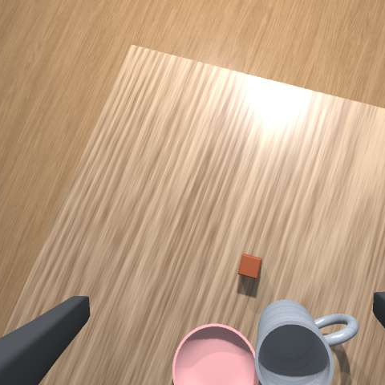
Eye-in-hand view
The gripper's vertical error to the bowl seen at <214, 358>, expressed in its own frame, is 0.19 meters down.
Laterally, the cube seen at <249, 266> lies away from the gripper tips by 0.02 meters right.
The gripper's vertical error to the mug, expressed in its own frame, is 0.17 meters down.
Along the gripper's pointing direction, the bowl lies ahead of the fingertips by 0.22 meters.
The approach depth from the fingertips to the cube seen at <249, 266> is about 0.23 meters.
